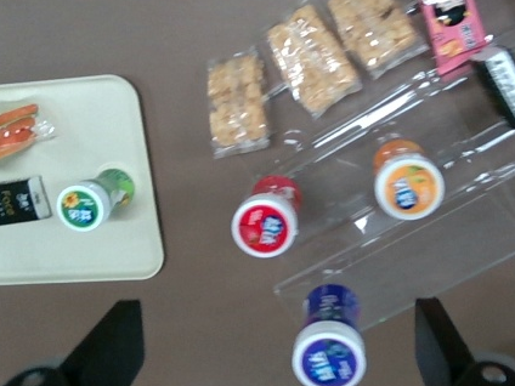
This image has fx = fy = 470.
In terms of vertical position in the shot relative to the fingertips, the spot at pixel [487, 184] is further up.
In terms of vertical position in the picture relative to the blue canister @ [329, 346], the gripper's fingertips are further up.
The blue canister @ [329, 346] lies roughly 23 centimetres from the fingertips.
